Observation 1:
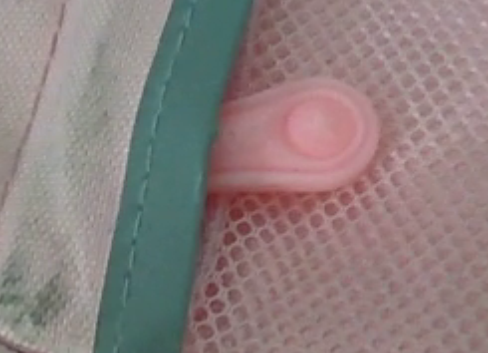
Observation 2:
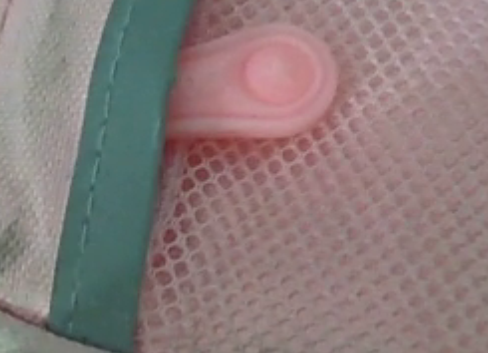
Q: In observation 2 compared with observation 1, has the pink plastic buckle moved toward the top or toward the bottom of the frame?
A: toward the top
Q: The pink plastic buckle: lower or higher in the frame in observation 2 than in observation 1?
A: higher
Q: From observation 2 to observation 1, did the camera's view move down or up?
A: up
